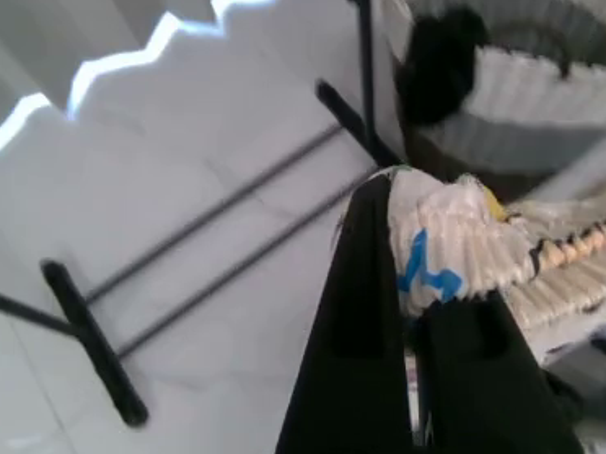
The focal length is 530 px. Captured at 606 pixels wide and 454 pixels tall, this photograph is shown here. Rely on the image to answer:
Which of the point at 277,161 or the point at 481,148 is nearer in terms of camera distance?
the point at 481,148

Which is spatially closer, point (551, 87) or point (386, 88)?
point (551, 87)

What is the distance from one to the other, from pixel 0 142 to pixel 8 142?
17 mm

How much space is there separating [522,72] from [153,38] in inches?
37.82

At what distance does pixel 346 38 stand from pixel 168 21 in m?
0.450

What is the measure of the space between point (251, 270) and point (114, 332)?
0.296m

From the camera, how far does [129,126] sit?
1.296 meters

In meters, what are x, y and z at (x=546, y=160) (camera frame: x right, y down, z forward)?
(0.439, -0.120, 0.912)

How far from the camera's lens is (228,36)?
137.0 centimetres

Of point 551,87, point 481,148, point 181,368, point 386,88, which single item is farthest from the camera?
point 386,88

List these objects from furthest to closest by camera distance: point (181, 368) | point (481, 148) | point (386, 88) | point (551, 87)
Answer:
1. point (386, 88)
2. point (181, 368)
3. point (481, 148)
4. point (551, 87)

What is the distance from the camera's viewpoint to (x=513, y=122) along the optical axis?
814mm

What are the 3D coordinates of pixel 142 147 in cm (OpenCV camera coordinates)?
(-37.0, -18.7, 127.0)

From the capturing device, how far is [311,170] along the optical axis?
1.200m

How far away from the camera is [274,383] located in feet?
3.358

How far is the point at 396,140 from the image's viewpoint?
1.190 metres

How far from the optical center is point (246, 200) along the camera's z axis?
3.901ft

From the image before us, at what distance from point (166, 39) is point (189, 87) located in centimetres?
15.5

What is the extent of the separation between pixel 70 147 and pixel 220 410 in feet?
2.333

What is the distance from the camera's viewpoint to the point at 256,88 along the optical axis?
130.3 cm

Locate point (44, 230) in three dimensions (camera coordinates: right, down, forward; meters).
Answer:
(-0.560, 0.006, 1.213)

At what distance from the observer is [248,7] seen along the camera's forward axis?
55.16 inches
